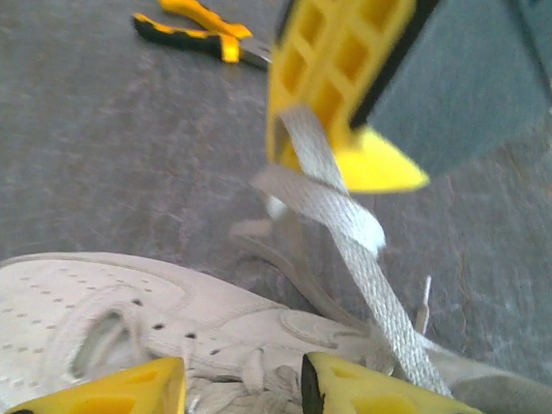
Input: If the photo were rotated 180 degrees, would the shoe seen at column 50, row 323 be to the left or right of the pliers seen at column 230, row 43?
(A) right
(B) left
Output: A
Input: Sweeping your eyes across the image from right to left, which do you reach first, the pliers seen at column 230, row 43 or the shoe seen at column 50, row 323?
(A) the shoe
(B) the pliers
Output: B
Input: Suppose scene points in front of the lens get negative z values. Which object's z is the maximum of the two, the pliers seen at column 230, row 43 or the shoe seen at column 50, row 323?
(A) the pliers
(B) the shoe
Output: B
